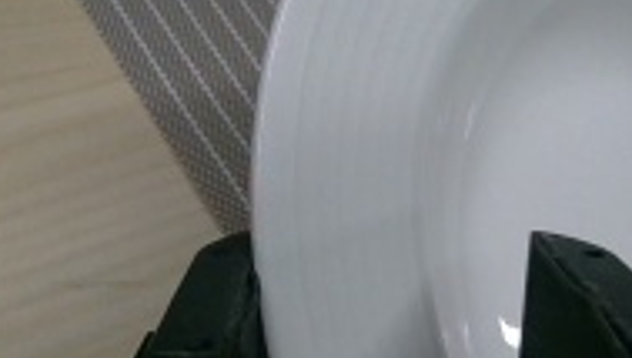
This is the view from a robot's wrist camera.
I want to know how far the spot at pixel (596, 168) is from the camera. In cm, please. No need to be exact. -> 16 cm
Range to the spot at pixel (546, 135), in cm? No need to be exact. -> 16 cm
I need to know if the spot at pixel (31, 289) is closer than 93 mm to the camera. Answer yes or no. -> No
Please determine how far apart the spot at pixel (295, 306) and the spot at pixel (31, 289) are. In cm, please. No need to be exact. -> 14 cm
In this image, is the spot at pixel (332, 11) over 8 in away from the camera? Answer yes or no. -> No
